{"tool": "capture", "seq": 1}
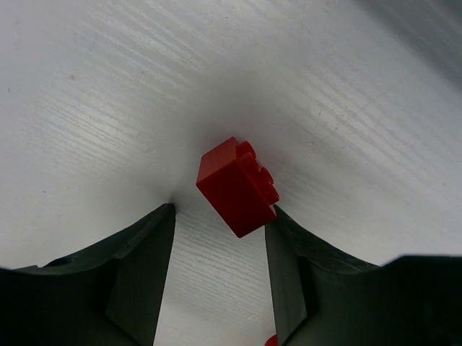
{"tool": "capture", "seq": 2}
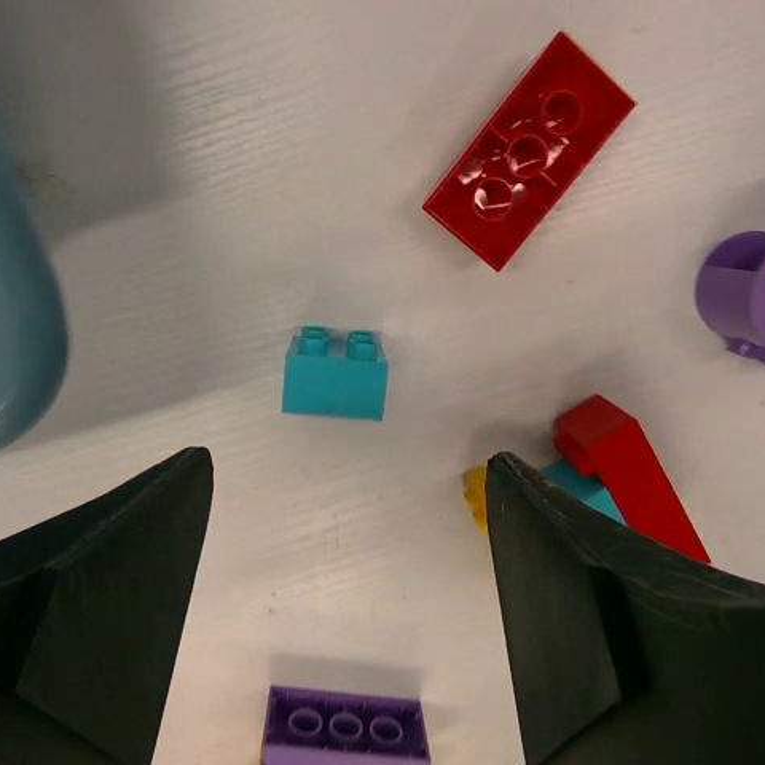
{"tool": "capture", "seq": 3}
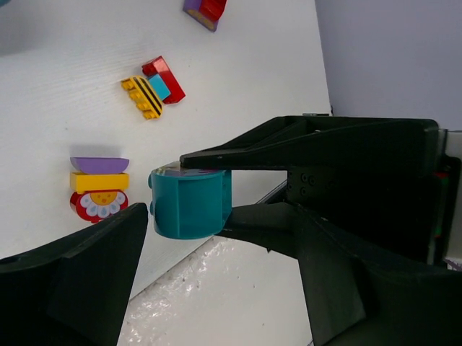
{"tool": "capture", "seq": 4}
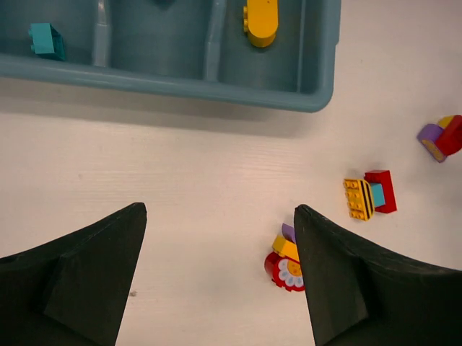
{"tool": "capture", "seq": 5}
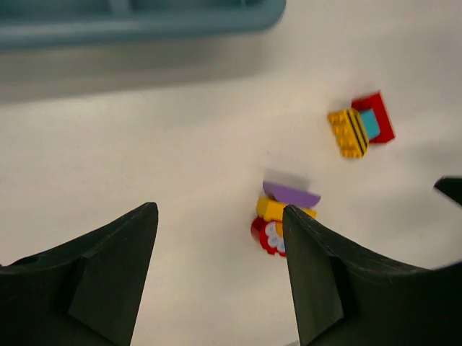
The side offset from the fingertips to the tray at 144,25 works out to 2.3 inches to the left.
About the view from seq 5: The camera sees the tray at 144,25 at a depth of 8.2 inches.
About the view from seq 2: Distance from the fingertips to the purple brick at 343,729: 5.8 inches.
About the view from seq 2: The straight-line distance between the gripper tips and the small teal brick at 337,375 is 1.8 inches.
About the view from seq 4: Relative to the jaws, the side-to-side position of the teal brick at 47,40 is 7.5 inches to the left.
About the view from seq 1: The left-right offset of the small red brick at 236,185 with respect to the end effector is 0.3 inches to the right.
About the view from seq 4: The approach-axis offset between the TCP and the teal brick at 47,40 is 8.7 inches.
